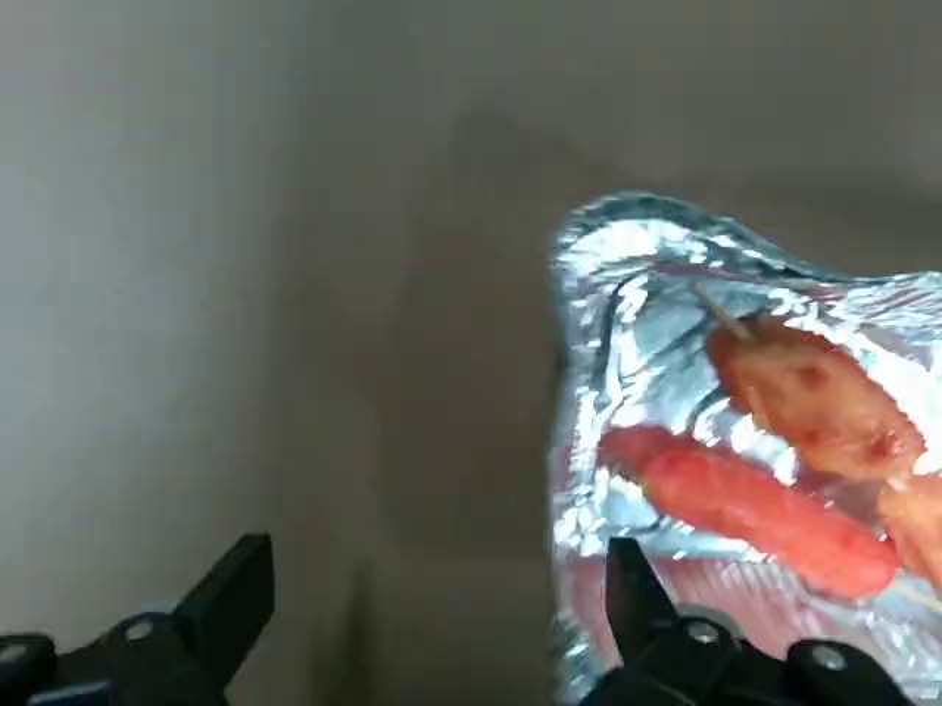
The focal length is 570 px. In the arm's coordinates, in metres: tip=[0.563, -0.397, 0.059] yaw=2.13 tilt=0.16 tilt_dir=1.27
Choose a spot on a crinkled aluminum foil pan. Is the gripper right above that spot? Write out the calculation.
Crinkled aluminum foil pan: pixel (633, 250)
Spot straight below the gripper: (437, 459)
Error right in the picture ≈ 0.067 m
Error up in the picture ≈ 0.076 m
Picture right, in the arm's axes = (cos(yaw), sin(yaw)) = (cos(2.13), sin(2.13)) = (-0.531, 0.848)
Picture up, in the arm's axes = (-sin(yaw), cos(yaw)) = (-0.848, -0.531)
Move = error right * picture right + error up * picture up = 0.067 * (-0.531, 0.848) + 0.076 * (-0.848, -0.531) = (-0.100, 0.016) m
New position = tip + move = (0.563, -0.397) + (-0.100, 0.016) = (0.463, -0.381) m
Distance to move = sqrt((-0.100)^2 + 0.016^2) = 0.101 m
Lined up (within 0.02 m)? 0.101 >= 0.02, so no
